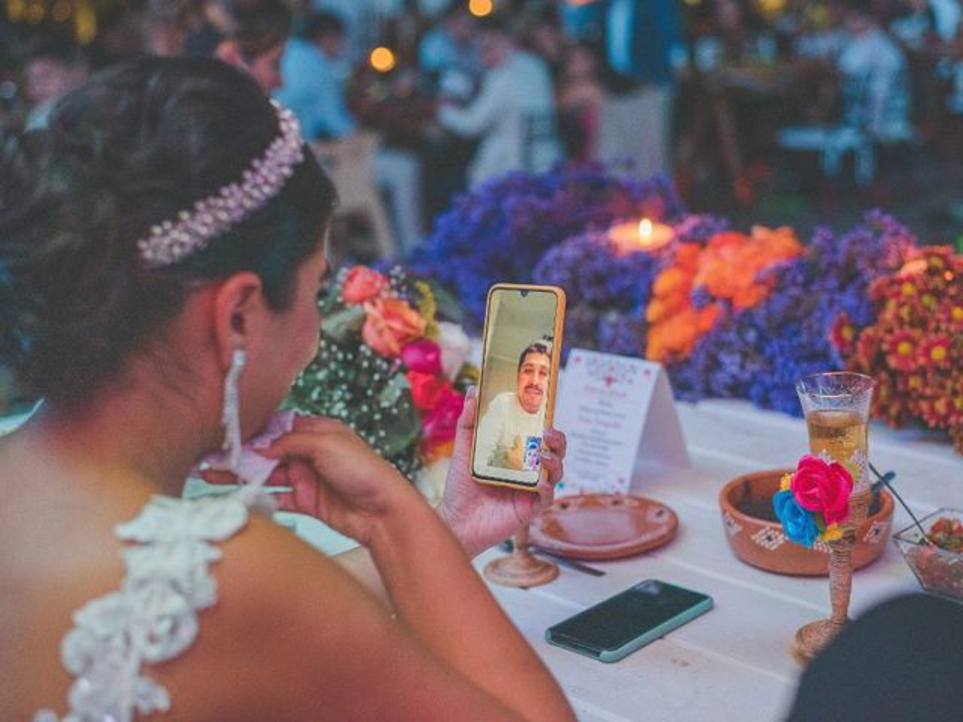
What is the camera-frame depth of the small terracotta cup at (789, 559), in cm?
162.1
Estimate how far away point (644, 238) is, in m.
2.609
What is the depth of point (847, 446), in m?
1.412
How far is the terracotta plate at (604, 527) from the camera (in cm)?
180.0
